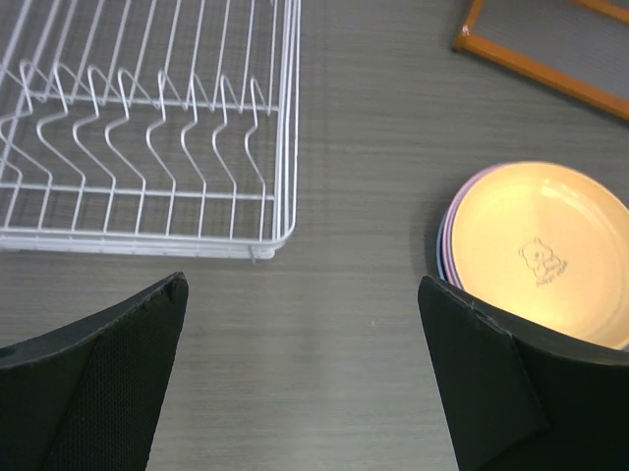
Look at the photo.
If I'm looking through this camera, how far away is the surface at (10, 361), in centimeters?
The depth is 6.9 centimeters.
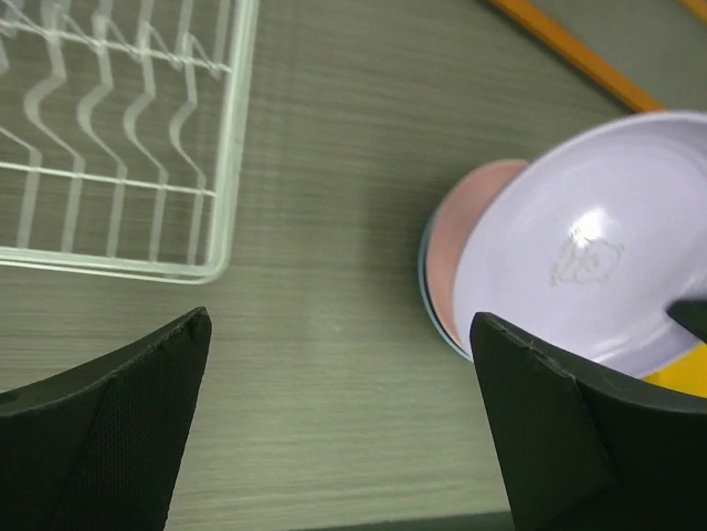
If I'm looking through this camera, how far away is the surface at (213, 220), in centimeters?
The depth is 37.1 centimeters.
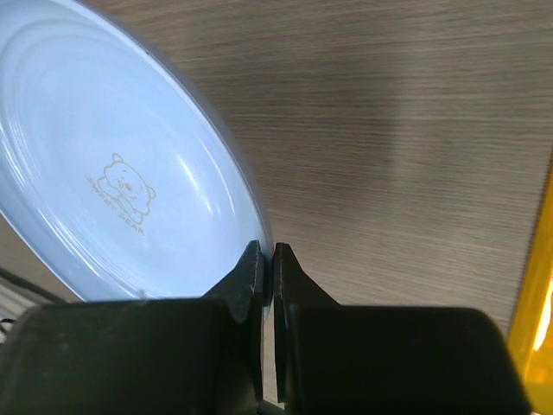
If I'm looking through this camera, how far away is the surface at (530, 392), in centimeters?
The depth is 21.2 centimeters.
